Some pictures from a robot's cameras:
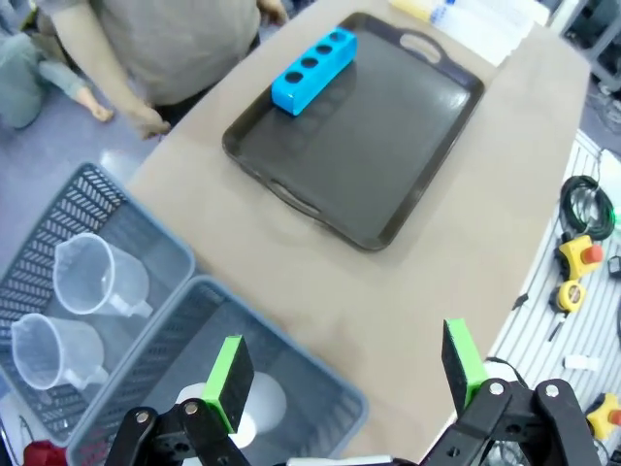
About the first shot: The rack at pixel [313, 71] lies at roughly 492 mm from the camera.
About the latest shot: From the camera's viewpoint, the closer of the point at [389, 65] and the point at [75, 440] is the point at [75, 440].
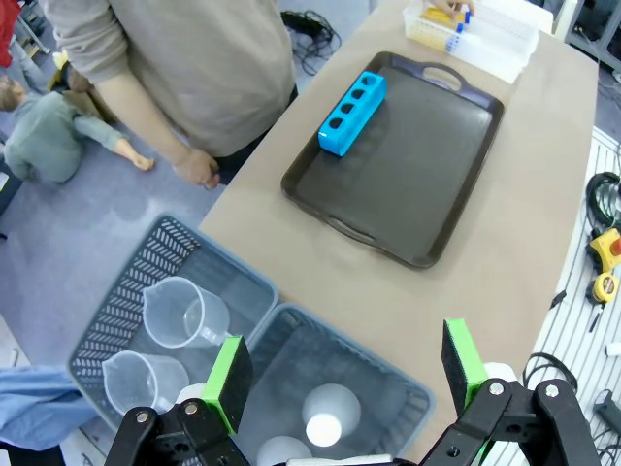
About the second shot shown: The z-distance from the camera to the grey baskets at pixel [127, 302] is 499 mm.
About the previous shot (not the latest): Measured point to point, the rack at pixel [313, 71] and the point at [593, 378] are 851 mm apart.
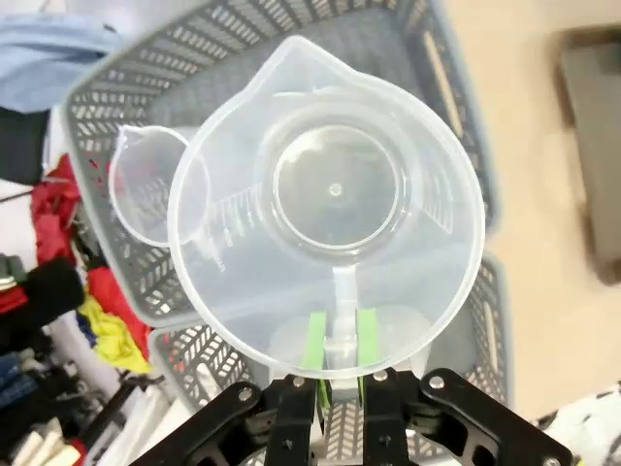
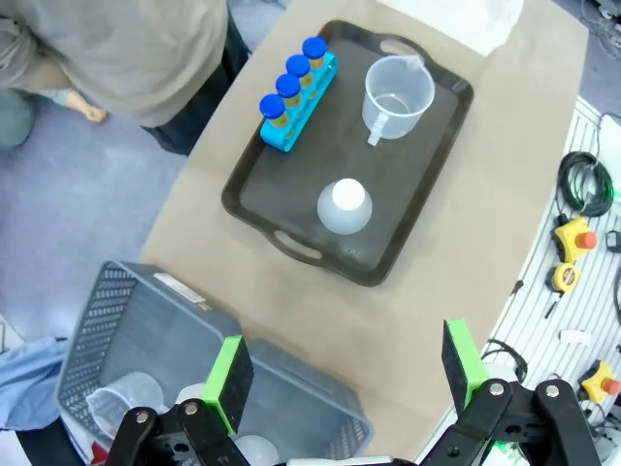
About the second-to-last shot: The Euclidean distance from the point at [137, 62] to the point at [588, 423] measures 1006 mm.
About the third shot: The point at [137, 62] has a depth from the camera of 242 mm.
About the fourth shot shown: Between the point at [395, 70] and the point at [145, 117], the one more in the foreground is the point at [395, 70].
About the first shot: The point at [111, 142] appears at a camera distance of 1576 mm.
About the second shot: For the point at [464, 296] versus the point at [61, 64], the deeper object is the point at [61, 64].
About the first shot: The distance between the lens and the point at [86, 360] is 379 mm.
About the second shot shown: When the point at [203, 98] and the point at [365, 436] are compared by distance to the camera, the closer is the point at [365, 436].
